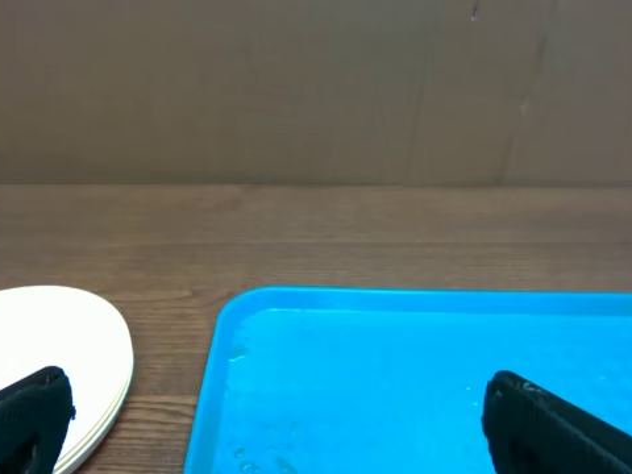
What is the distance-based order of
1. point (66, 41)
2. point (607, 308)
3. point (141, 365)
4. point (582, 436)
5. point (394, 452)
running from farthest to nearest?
point (66, 41), point (607, 308), point (141, 365), point (394, 452), point (582, 436)

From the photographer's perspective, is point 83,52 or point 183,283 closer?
point 183,283

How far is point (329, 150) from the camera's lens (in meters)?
0.607

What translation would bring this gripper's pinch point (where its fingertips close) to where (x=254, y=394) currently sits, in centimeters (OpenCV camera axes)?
(-3.4, 7.5, 19.8)

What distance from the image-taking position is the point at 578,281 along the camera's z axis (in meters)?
0.446

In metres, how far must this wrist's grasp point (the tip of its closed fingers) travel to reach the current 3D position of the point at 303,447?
0.191

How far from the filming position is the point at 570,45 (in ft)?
1.833

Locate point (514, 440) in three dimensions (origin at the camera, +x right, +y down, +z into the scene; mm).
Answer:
(39, 41, 88)

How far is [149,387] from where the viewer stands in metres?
0.295

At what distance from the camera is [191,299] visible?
383mm

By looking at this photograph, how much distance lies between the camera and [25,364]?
0.993 feet

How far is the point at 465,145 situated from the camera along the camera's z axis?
0.619 metres

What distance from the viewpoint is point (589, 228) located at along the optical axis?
1.787 feet

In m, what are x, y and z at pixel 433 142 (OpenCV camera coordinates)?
(0.163, -0.131, 0.612)

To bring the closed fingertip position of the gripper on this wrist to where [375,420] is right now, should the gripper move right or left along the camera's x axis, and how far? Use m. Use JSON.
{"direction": "right", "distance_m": 0.048}

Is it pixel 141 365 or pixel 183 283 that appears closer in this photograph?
pixel 141 365

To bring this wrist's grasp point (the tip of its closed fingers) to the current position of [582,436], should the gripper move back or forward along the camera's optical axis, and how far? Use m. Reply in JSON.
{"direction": "back", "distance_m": 0.025}

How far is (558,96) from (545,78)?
0.113ft

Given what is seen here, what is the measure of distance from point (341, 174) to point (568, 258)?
29.9cm

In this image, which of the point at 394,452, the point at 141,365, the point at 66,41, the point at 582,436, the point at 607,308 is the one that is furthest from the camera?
the point at 66,41

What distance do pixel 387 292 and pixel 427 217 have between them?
0.197 m

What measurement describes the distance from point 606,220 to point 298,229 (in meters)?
0.393

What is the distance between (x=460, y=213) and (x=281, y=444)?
398mm

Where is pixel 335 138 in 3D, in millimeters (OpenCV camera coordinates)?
(25, -136, 598)

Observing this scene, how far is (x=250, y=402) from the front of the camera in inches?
11.29

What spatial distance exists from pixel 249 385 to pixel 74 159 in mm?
472
